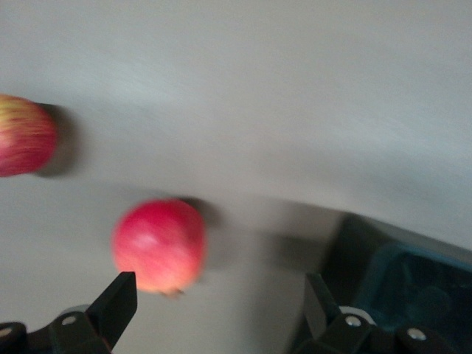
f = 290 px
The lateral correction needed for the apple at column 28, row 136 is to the left.
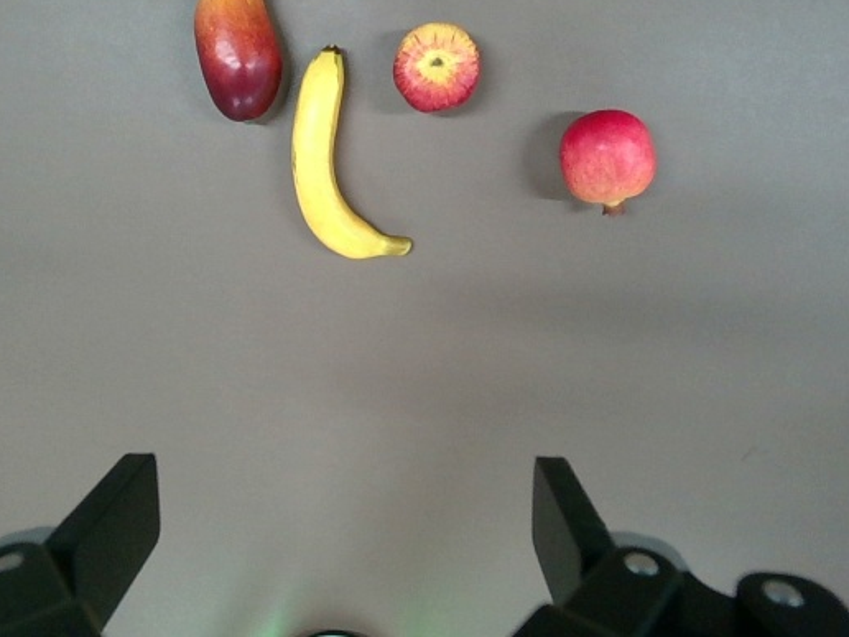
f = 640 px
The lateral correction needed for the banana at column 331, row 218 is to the left.
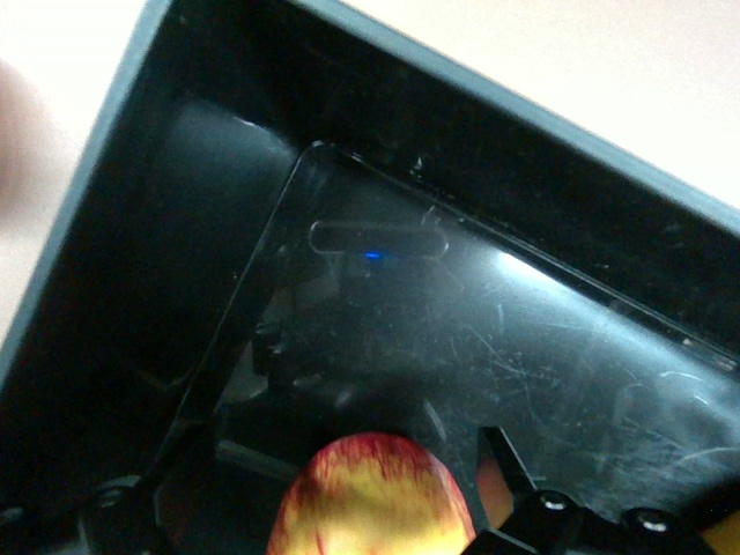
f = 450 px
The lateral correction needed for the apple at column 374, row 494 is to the right.
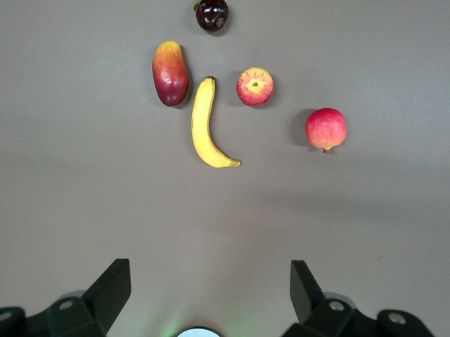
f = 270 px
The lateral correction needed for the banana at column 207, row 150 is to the left.
